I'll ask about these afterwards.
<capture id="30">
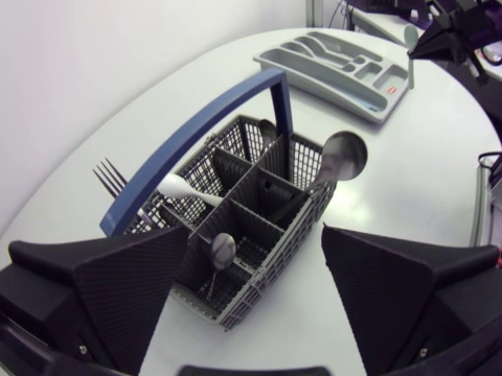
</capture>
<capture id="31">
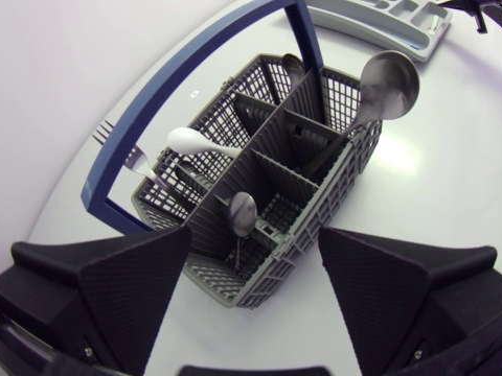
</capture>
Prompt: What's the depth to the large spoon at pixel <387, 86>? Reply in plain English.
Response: 4.6 inches.

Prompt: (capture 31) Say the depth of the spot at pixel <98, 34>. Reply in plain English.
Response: Somewhere near 16.5 inches.

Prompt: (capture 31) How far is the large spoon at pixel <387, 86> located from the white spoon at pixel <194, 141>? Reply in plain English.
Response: Roughly 6.9 inches.

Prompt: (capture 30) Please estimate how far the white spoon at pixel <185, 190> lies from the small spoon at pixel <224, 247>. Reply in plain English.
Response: approx 3.6 inches

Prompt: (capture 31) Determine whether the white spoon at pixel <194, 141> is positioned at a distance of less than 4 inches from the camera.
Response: No

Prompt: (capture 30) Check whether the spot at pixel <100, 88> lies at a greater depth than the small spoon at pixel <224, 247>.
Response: Yes

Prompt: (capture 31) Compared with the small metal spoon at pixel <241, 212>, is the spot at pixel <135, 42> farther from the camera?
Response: Yes

